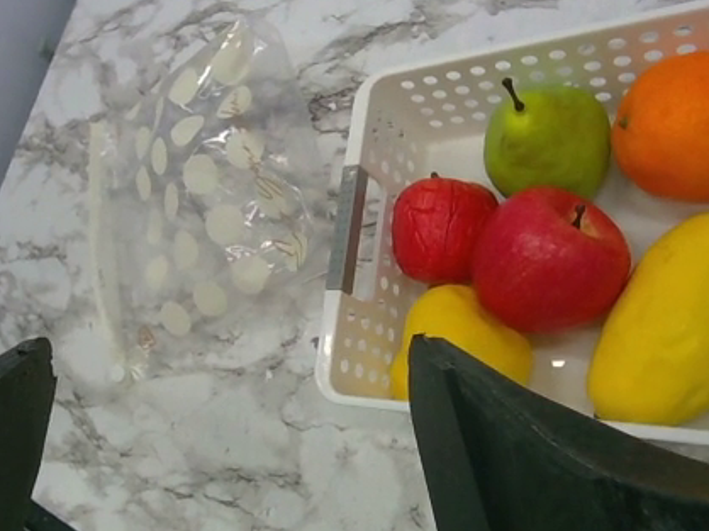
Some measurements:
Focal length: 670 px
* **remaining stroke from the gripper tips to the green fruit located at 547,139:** 18.9 centimetres
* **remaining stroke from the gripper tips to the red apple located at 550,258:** 12.9 centimetres
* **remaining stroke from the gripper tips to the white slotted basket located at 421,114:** 28.3 centimetres
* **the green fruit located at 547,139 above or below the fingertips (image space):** above
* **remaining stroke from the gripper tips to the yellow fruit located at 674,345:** 8.4 centimetres
